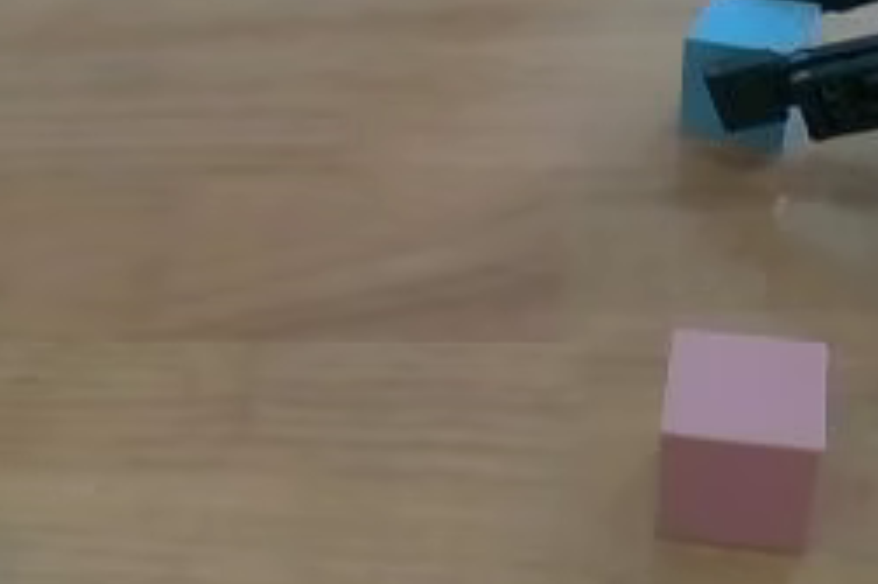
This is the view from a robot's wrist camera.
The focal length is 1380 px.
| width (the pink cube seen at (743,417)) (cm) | 3 |
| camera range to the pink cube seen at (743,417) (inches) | 10 |
